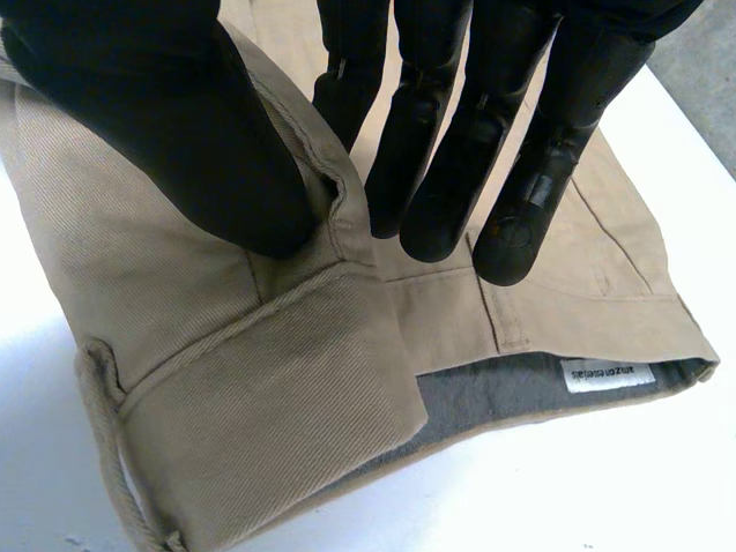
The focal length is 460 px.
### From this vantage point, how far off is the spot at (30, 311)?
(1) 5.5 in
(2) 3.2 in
(1) 5.5 in

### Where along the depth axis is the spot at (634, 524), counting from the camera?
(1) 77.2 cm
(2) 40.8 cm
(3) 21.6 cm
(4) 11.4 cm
(3) 21.6 cm

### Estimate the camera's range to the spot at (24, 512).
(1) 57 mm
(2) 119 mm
(2) 119 mm

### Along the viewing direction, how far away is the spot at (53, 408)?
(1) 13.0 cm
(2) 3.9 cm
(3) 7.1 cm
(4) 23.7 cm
(1) 13.0 cm

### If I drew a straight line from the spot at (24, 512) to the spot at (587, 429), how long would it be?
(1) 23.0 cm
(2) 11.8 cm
(1) 23.0 cm

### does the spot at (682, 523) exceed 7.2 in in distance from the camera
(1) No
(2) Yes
(2) Yes

